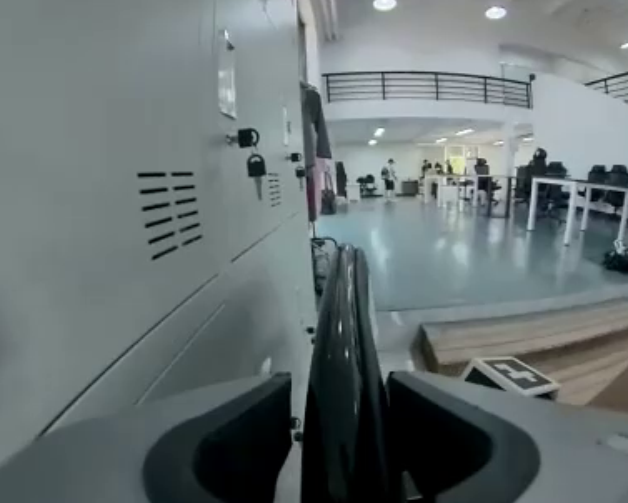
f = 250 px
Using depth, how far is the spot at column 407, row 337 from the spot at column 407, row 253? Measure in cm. 104.8 centimetres
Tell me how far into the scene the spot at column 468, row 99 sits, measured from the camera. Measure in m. 4.701 metres
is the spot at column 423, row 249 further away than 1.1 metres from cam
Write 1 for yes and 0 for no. 1
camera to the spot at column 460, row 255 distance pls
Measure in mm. 2064 millimetres
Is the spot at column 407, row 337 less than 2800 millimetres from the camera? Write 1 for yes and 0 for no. 1
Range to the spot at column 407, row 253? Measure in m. 2.246 metres
